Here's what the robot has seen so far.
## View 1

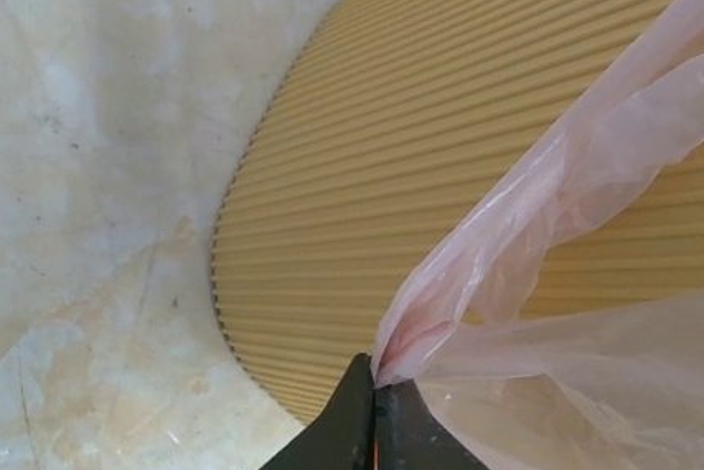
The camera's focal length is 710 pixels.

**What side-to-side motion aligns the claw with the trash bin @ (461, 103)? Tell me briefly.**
Approximately 0.8 inches to the right.

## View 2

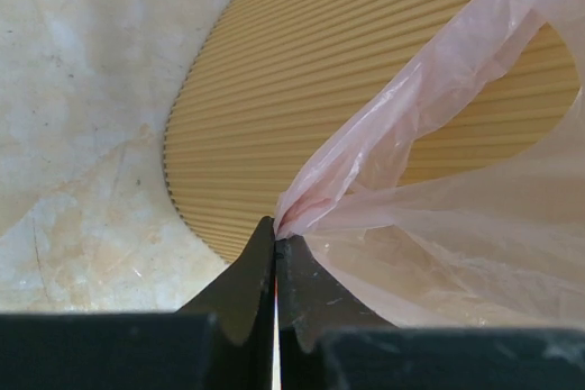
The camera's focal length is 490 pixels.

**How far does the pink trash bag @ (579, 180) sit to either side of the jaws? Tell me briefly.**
Probably 3.3 inches to the right.

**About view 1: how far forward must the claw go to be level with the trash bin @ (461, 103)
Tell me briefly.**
2.8 inches.

